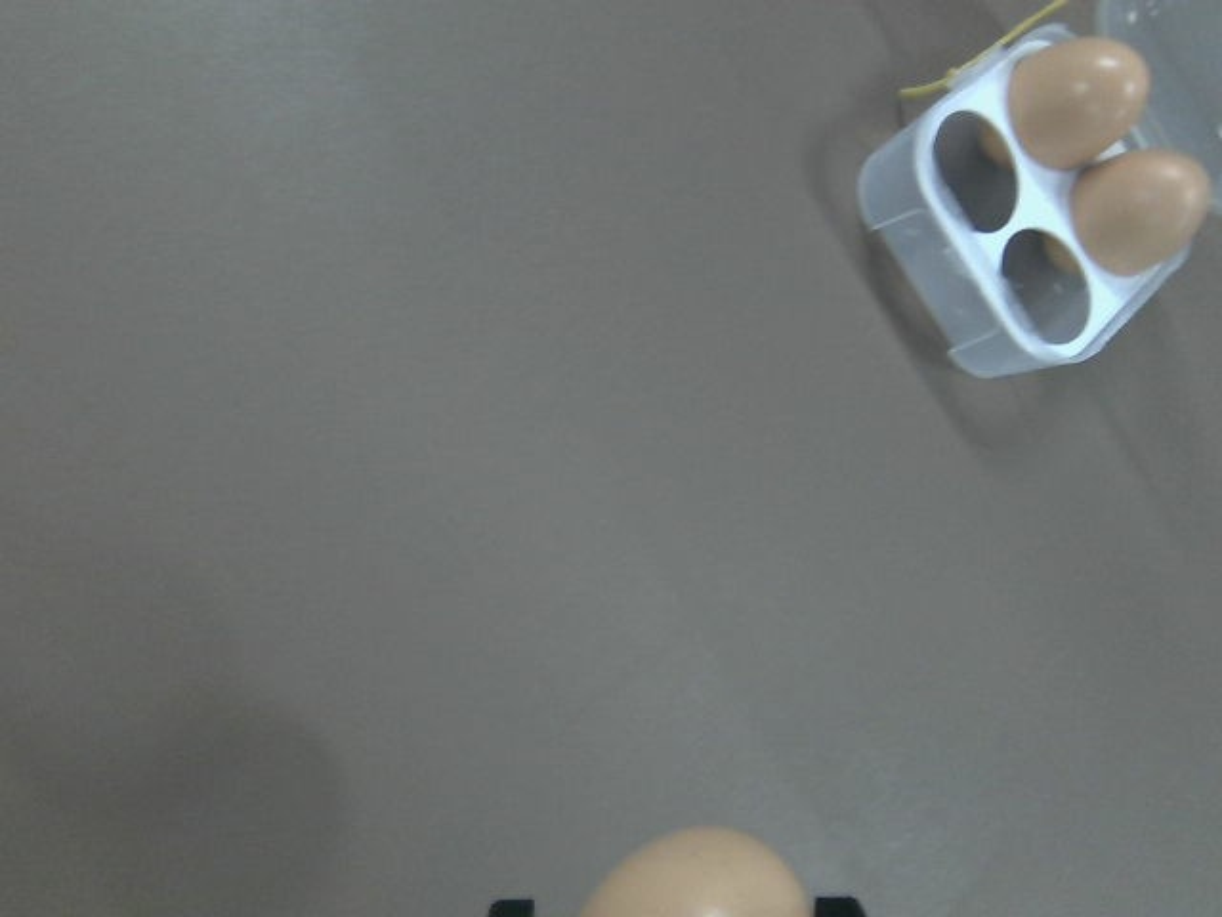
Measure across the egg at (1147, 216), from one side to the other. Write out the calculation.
Real size ≈ 3.9 cm
Opposite edges: (1117, 155), (1168, 257)
Apparent size = √((1168 - 1117)² + (257 - 155)²) = 114 px
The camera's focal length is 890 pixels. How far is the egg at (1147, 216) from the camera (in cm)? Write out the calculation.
Distance from the camera = focal length · real size / apparent size = 890 · 3.9 / 114 = 30.4 cm
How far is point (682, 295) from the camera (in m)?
0.287
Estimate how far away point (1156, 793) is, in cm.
33.6
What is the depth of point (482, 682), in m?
0.248
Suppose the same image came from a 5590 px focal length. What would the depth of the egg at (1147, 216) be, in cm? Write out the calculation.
Distance from the camera = focal length · real size / apparent size = 5590 · 3.9 / 114 = 191.2 cm
